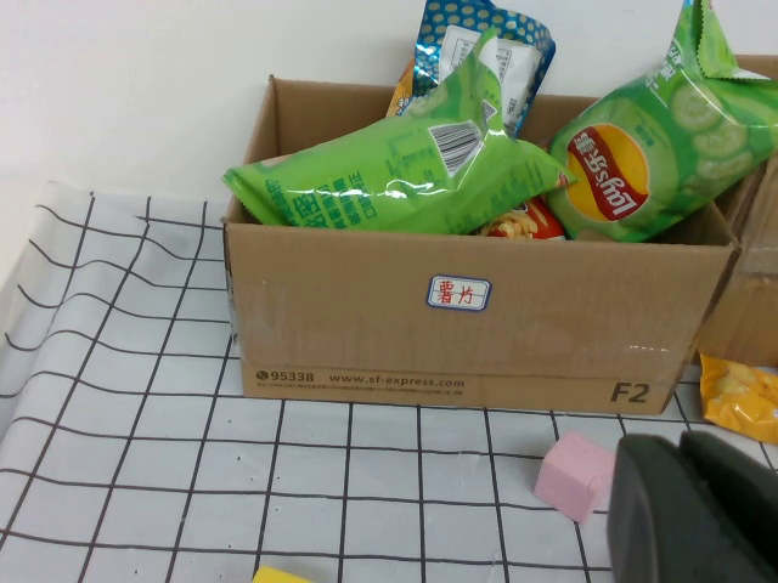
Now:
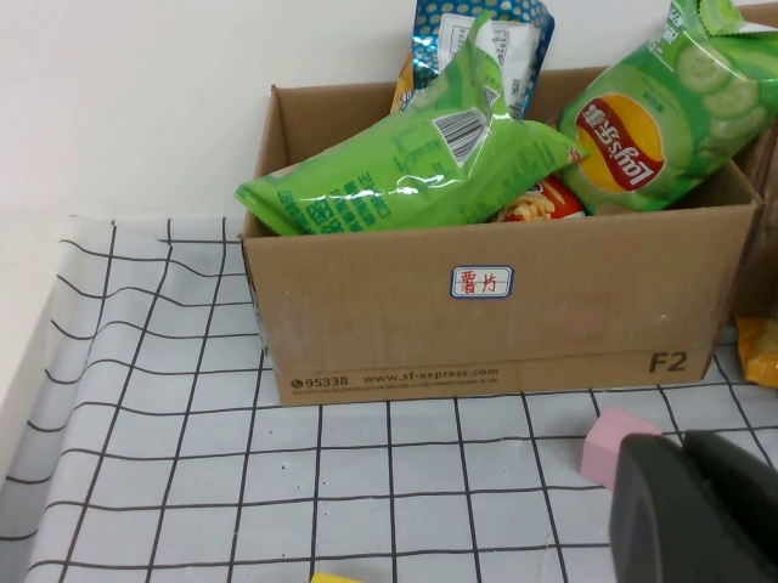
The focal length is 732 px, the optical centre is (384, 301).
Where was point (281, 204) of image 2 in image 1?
[268, 193]
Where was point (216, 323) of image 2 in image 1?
[186, 306]
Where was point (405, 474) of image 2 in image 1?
[361, 477]
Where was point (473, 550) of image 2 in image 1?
[421, 559]
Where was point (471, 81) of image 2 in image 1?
[470, 95]
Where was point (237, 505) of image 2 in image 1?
[188, 492]
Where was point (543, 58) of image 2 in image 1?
[541, 82]
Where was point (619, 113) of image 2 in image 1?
[609, 143]
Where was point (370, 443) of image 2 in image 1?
[328, 443]
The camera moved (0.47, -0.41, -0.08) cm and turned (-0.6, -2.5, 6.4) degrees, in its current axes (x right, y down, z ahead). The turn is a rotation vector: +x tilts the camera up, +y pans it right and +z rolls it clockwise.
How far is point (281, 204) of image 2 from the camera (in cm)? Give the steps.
Same point in image 1: (268, 193)
Lens distortion: small
Corrected for the turn = (268, 193) rotated by (0.6, 2.5, -6.4) degrees = (289, 198)
Shift in x = 289 - 281 = 8 px, too small to triangulate
Depth by eye ~ 45.4 cm
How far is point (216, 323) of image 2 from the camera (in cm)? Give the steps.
Same point in image 1: (186, 306)
Lens distortion: small
Corrected for the turn = (186, 306) rotated by (0.6, 2.5, -6.4) degrees = (221, 318)
Shift in x = 221 - 216 = 5 px, too small to triangulate
Depth by eye ~ 61.0 cm
